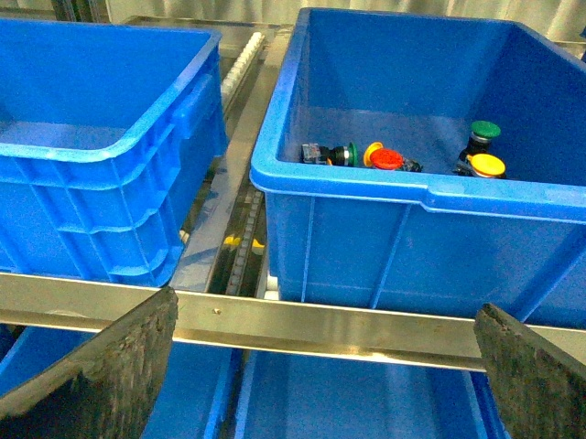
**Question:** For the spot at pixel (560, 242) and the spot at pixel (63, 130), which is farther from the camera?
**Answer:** The spot at pixel (63, 130).

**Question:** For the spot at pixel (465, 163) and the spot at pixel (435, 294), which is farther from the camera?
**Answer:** The spot at pixel (465, 163).

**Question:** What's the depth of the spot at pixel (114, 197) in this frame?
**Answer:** Approximately 28.3cm.

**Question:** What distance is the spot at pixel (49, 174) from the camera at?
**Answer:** Approximately 27.2cm.

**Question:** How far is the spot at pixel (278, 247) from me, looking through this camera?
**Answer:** Approximately 29.5cm.

